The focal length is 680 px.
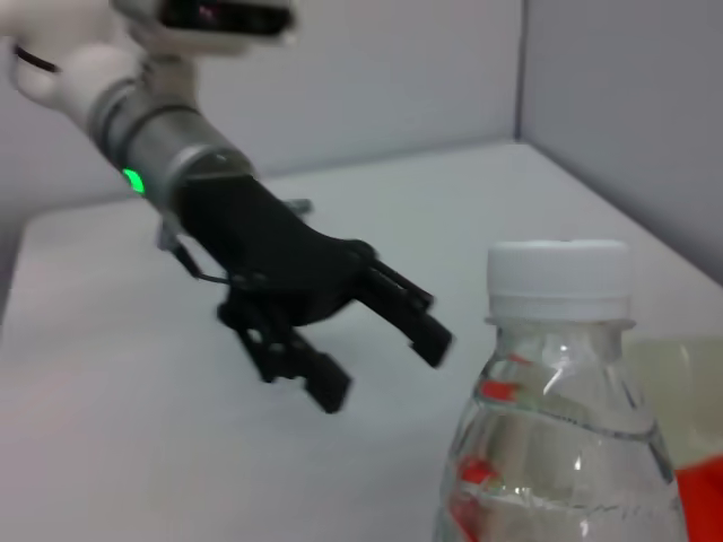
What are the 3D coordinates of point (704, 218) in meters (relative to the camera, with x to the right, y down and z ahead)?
(0.303, -0.049, 0.624)

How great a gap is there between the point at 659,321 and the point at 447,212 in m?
0.253

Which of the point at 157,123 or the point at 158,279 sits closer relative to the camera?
the point at 157,123

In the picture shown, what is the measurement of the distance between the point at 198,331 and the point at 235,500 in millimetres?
184

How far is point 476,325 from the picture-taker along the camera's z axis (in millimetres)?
560

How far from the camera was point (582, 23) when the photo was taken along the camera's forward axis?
72.1cm

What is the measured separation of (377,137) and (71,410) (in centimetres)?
48.9

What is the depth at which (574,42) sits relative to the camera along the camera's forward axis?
2.432 ft

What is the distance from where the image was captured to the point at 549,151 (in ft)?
2.747

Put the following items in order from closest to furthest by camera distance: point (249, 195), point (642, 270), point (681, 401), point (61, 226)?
point (249, 195)
point (681, 401)
point (642, 270)
point (61, 226)

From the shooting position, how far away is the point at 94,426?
47.6 centimetres

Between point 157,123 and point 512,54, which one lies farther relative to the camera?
point 512,54

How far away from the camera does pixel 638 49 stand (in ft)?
2.143

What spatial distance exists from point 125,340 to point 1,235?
11.96 inches

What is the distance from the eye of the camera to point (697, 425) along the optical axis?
431 mm

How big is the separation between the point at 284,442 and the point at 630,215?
45.7 cm

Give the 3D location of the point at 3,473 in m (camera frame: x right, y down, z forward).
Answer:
(-0.234, 0.129, 0.443)

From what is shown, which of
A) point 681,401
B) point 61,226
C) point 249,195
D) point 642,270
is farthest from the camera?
point 61,226

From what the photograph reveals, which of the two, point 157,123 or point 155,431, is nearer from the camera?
point 157,123

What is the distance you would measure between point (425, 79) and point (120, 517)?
59.5cm

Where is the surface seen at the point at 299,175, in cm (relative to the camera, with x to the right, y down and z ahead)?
(-8.4, -11.7, 82.6)

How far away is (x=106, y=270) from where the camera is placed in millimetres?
654

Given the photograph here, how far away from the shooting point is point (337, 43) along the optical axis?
762 mm
